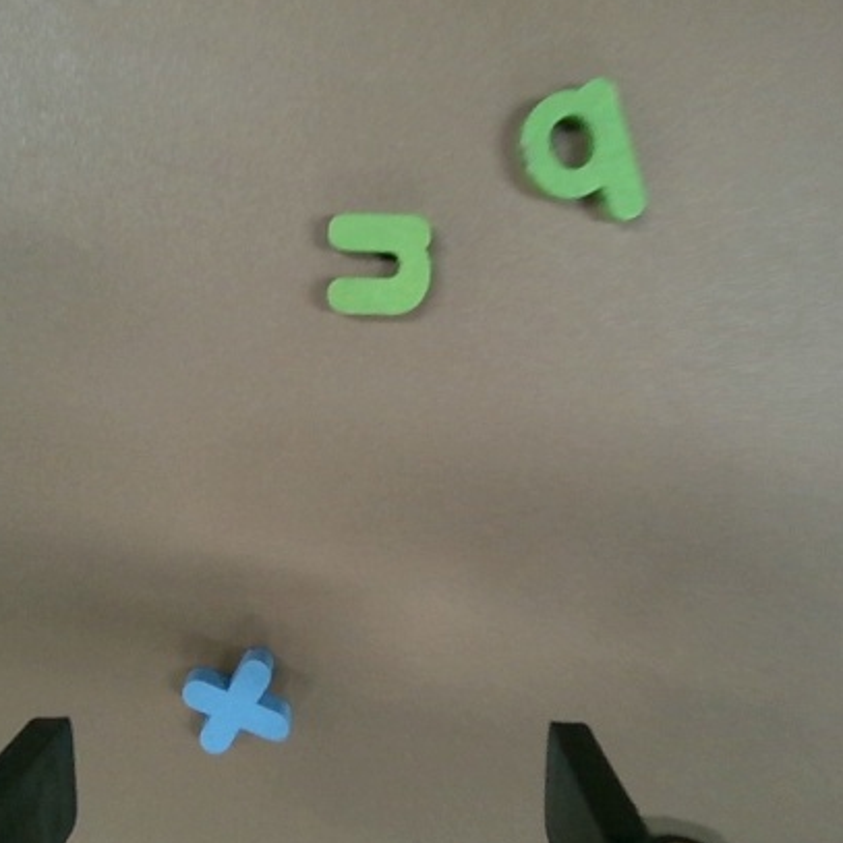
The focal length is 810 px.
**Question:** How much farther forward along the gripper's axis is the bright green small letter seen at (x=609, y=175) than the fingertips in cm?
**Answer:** About 3.1 centimetres.

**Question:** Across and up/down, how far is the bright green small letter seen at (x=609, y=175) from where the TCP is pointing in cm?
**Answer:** Just 6.8 centimetres right and 12.7 centimetres up.

